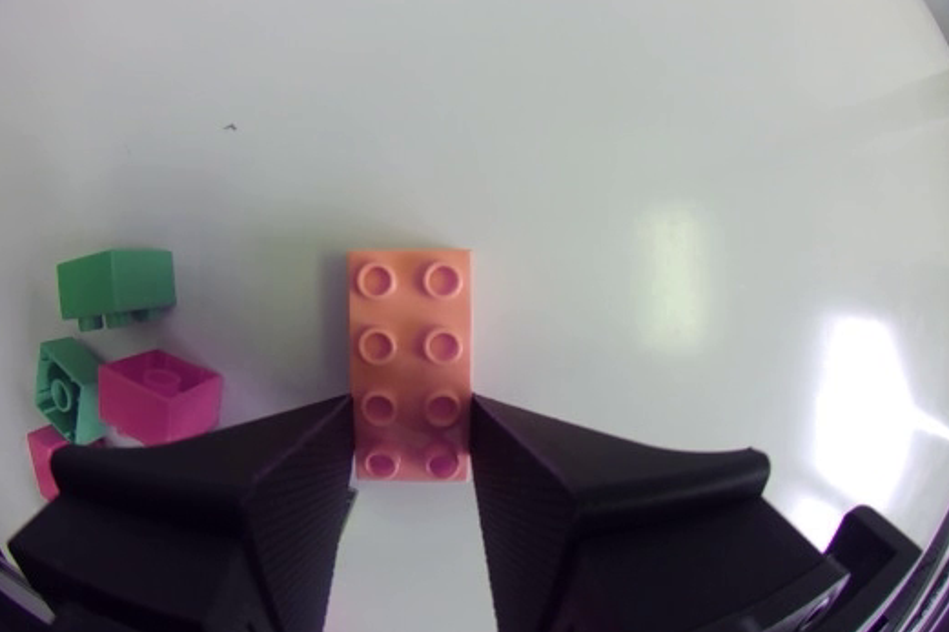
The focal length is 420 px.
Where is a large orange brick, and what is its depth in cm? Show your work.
Position in the image: (410, 345)
Edges: (350, 364), (470, 364)
Size in pixels = 470 - 350 = 120 px
Physical size ≈ 3.2 cm
Distance from the camera = focal length * physical size / size in pixels = 420 * 3.2 / 120 = 11.2 cm
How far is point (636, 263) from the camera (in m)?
0.117
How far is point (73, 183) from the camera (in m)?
0.127
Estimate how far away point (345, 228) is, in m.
0.121
